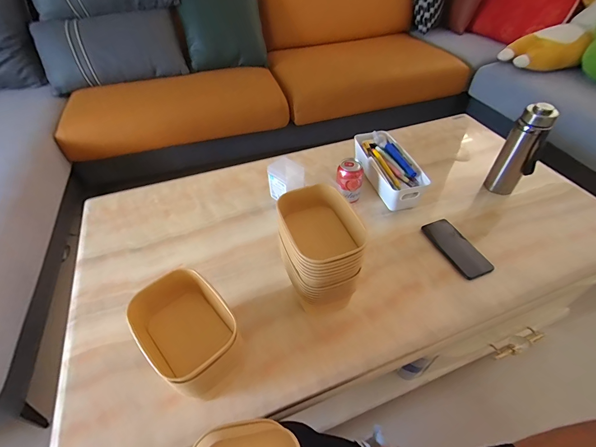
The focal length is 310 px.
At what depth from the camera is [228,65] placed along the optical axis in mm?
1458

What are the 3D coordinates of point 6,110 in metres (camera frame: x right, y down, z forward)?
(-1.148, -0.444, 1.216)

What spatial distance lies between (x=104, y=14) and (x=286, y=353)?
62.11 inches

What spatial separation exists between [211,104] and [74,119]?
0.54 metres

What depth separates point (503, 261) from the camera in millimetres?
673

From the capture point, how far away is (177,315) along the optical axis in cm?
48.1

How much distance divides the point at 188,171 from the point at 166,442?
1.24m

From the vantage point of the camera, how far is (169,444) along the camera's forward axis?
46.5 centimetres

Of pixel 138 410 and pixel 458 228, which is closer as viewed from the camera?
pixel 138 410

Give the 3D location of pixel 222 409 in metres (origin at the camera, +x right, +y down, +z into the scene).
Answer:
(-0.121, 0.298, 0.493)

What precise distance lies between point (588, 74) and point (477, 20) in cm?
66.0

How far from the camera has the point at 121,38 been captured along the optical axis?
1329 mm

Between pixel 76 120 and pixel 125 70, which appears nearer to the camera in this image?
pixel 76 120

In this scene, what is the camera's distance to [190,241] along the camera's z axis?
73.4 centimetres

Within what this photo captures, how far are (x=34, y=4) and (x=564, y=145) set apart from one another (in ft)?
7.20

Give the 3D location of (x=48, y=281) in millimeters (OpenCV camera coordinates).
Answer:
(-857, 200, 1062)

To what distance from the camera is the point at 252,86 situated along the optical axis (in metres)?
1.40

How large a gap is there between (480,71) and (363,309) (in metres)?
1.35

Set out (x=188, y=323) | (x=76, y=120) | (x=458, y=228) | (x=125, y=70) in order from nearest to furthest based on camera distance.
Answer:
(x=188, y=323) → (x=458, y=228) → (x=76, y=120) → (x=125, y=70)

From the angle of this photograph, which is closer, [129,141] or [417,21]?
[129,141]

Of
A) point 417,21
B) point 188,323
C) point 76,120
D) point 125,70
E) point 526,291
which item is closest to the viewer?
point 188,323

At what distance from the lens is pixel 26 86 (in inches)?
52.74

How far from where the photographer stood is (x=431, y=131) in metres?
1.02
